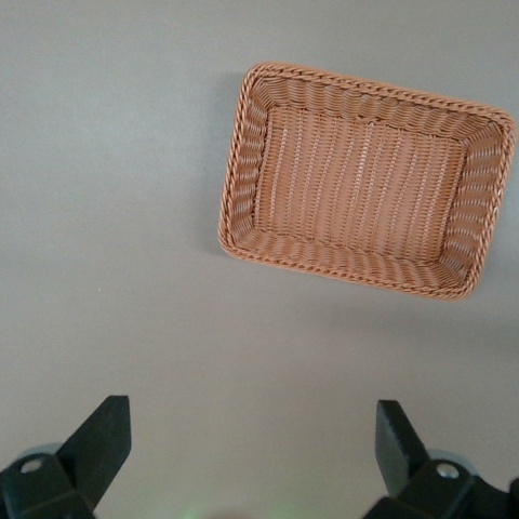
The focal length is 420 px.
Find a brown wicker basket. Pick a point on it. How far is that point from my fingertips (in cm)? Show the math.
Where the fingertips would meet: pixel (253, 422), depth ≈ 16.4 cm
Brown wicker basket: pixel (361, 181), depth ≈ 57.8 cm
Forward = object depth − fingertip depth = 57.8 − 16.4 = 41.4 cm
Right of the fingertips ≈ 12.3 cm
Down from the fingertips ≈ -17.7 cm
Straight-line distance = √(forward² + right² + down²) = √(41.4² + 12.3² + (-17.7)²) = 46.7 cm
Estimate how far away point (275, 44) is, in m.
0.553
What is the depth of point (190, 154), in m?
0.581
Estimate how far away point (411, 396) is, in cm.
63.4
